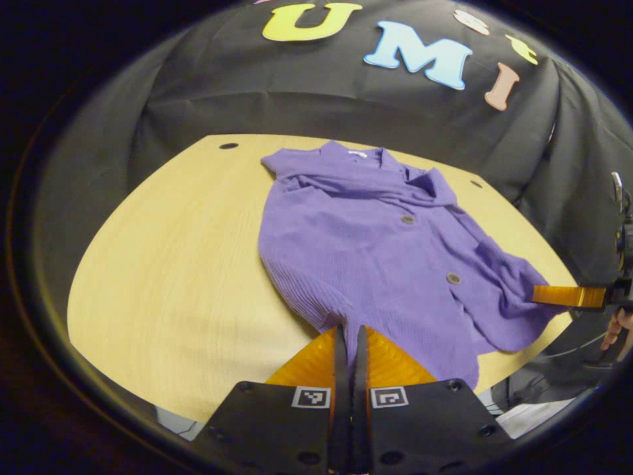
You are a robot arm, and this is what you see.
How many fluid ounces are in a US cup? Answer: There are 8 fluid ounces in one US cup.
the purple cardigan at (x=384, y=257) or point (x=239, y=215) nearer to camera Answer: the purple cardigan at (x=384, y=257)
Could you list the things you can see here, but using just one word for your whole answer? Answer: Clothing
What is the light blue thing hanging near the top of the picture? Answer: It's a decorative cutout of the letter M.
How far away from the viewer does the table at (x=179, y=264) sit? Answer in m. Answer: around 0.237 m
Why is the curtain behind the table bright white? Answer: It's actually black.
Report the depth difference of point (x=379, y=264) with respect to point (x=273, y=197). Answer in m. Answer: around -0.076 m
